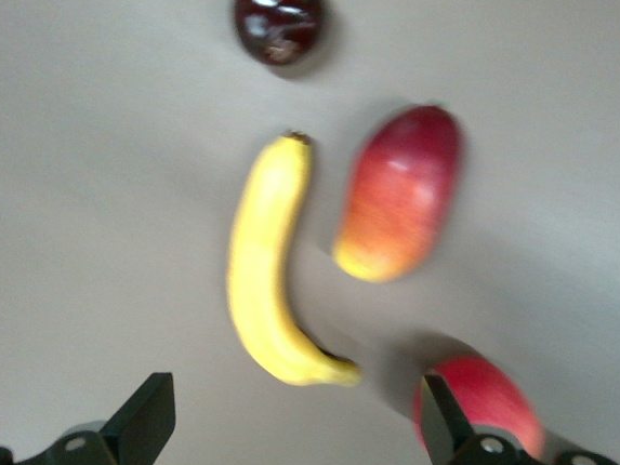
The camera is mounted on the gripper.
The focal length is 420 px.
**Question:** I'm wondering how far the mango @ (397, 196) is from the spot at (373, 210). Answer in m. Digits only.
**Answer:** 0.017

**Question:** How far into the scene is the banana @ (261, 265), counting from the camera (m)? Digits only.
**Answer:** 0.293

**Question:** dist the spot at (446, 187) to the banana @ (261, 265) (m)? Digits only.
**Answer:** 0.133

**Question:** How far back from the lens is the mango @ (397, 196) (m)? Digits only.
**Answer:** 0.250

**Question:** Estimate depth: the spot at (133, 63). Answer in m. Digits only.
**Answer:** 0.322

**Question:** What's the z-distance of the spot at (413, 339) from the camera (m)? Digits only.
**Answer:** 0.320

**Question:** Which is at less depth: the spot at (314, 196) or the spot at (373, 210)?
**Answer:** spot at (373, 210)

**Question:** How much distance separates the camera from the spot at (446, 187) (m)? Digits only.
**Answer:** 0.251

